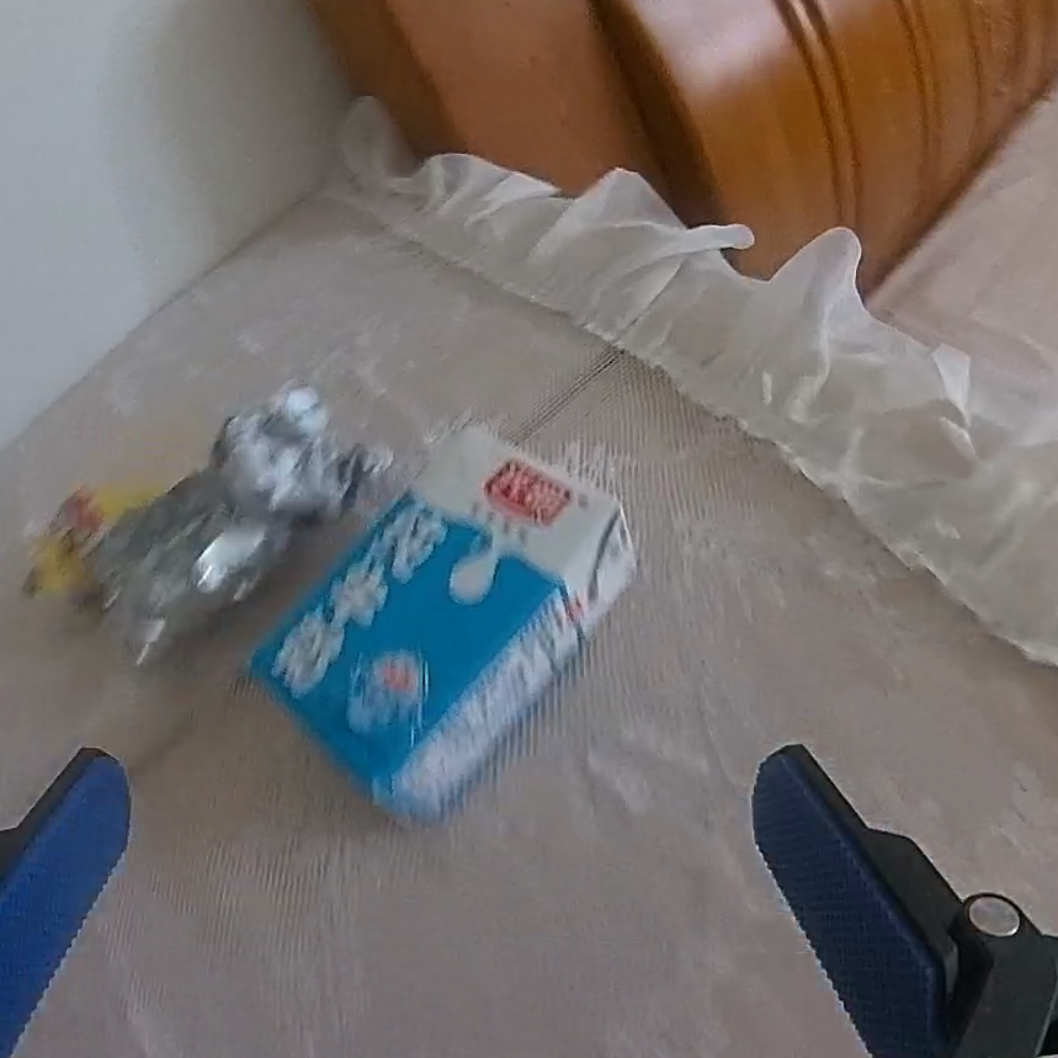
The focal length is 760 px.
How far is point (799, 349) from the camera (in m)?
0.251
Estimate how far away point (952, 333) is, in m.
0.590
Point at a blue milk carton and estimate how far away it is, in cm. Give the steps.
Position in the image: (492, 568)
Opposite edges: (331, 753), (575, 480)
Size in pixels = √((575 - 331)² + (753 - 480)²) = 366 px
Real size ≈ 10.4 cm
Depth = focal length × real size / size in pixels = 760 × 10.4 / 366 = 21.6 cm
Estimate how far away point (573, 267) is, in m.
0.321
